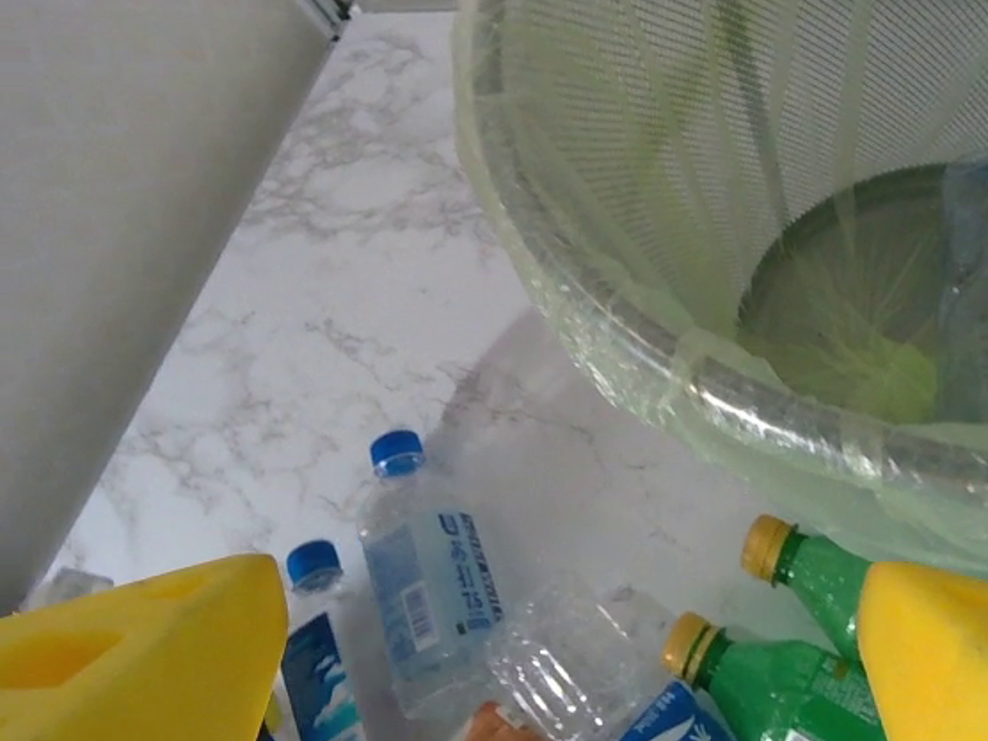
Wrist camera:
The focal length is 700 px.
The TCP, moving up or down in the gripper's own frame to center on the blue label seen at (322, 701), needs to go 26.1 centimetres down.
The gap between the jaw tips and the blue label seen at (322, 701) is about 34.3 centimetres.
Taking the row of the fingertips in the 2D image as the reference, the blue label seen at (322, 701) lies below it.
